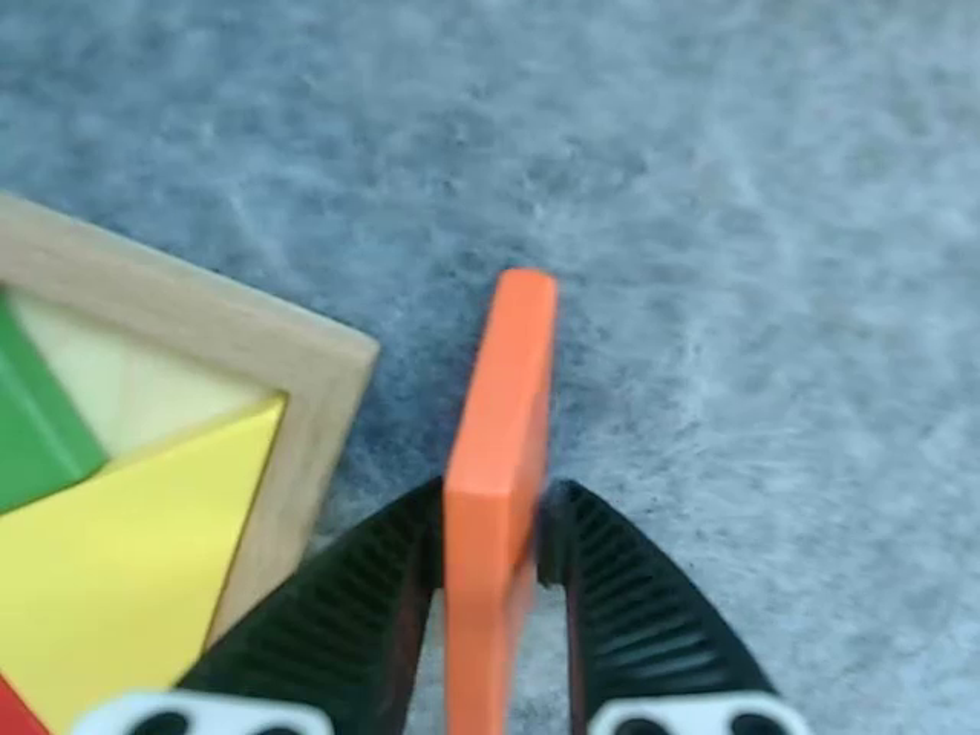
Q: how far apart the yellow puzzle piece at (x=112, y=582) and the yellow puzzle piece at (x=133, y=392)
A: About 3.3 cm.
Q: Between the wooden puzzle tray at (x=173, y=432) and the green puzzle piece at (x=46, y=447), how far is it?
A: About 1.8 cm.
